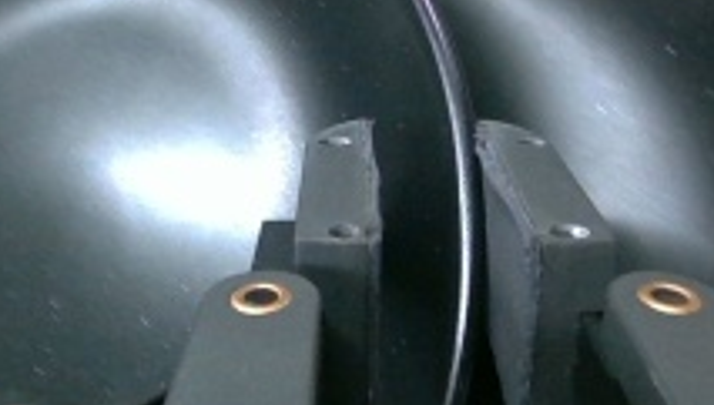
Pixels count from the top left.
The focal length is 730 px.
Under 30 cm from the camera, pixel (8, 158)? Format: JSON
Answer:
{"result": true}
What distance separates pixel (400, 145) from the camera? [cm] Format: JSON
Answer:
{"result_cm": 12}
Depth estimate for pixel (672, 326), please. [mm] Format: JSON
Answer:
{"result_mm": 63}
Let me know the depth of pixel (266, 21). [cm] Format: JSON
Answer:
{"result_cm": 16}
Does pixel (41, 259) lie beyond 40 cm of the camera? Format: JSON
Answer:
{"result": false}
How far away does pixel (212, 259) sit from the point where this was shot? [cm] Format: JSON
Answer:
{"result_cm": 15}
